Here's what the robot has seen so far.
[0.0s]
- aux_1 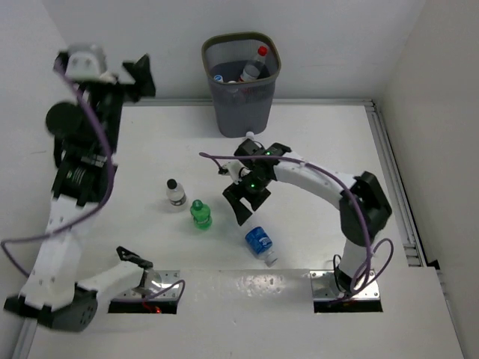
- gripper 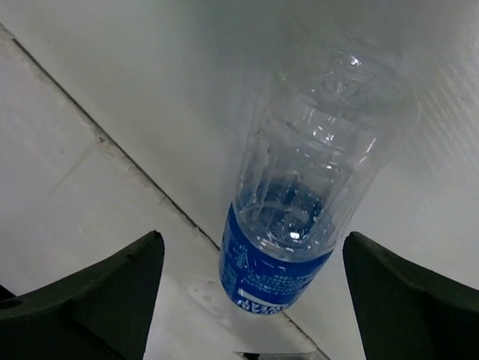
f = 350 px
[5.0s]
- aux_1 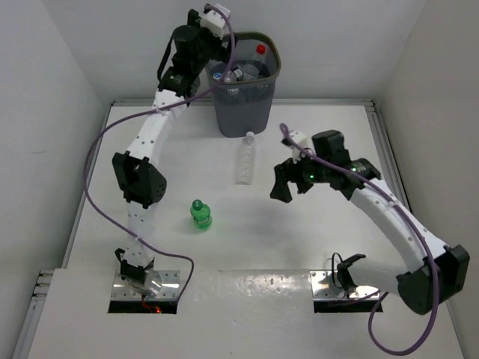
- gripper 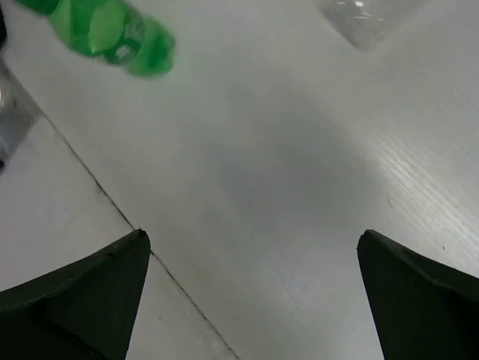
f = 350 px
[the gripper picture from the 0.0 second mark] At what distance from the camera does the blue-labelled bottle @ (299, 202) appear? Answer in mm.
Its depth is about 214 millimetres.
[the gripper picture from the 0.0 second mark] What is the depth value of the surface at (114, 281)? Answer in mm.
It's about 96 millimetres away.
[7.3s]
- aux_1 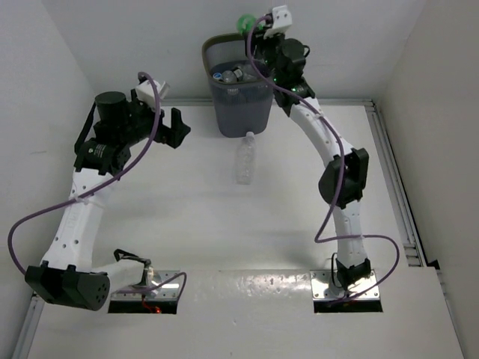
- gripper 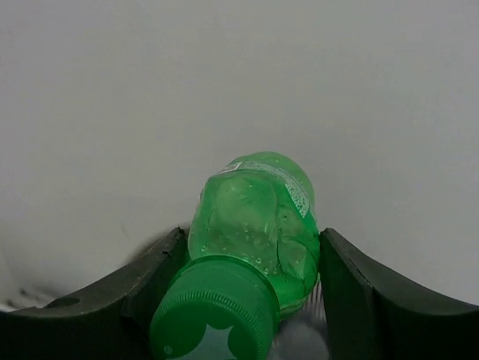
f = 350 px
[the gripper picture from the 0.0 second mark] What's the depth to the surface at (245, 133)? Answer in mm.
Depth: 214 millimetres.
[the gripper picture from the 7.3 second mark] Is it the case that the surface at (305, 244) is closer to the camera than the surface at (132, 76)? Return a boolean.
true
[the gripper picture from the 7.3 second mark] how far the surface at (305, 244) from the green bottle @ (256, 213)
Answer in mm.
Around 25 millimetres.
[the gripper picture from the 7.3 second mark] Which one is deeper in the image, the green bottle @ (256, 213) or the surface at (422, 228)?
The surface at (422, 228) is the farther one.
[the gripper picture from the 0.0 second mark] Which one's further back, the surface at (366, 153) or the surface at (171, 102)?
the surface at (171, 102)
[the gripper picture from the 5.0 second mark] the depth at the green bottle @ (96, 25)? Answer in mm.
I'd estimate 289 millimetres.
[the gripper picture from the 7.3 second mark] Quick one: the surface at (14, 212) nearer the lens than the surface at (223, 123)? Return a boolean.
false
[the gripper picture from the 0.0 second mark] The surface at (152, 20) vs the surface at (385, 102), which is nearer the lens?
The surface at (385, 102), I think.
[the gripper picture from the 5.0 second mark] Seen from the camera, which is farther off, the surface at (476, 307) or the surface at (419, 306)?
The surface at (419, 306) is more distant.
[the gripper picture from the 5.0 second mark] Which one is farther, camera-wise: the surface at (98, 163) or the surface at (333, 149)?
The farther one is the surface at (98, 163).
